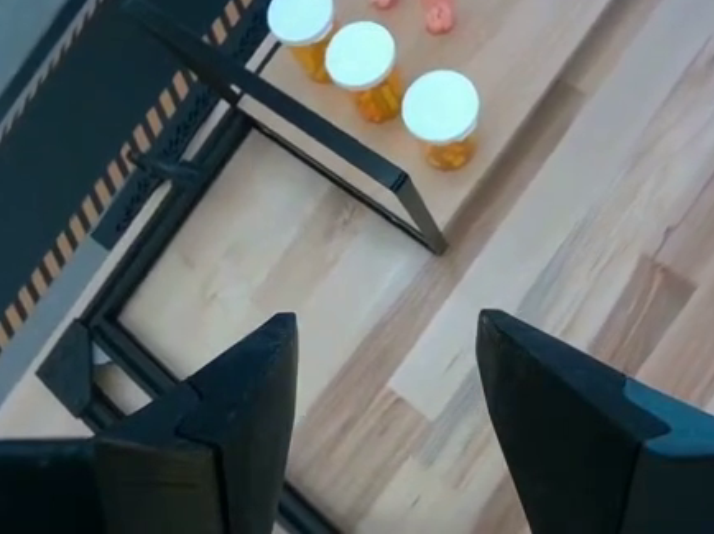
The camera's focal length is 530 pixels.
How far does the camera sit from the small pale bottle @ x=359, y=56?
a) 13.2 inches
b) 7.1 inches
c) 3.9 inches
a

Can you tell how far the round white cap @ x=440, y=104 is from the camera?
a) 12.4 inches
b) 103.6 inches
c) 51.1 inches
d) 25.2 inches
a

Judging by the image, how wide do you think the round white cap @ x=440, y=104 is?
a) 1.7 inches
b) 0.8 inches
a

What would you say the width of the small pale bottle @ x=359, y=56 is?
a) 1.5 inches
b) 2.2 inches
c) 3.1 inches
a

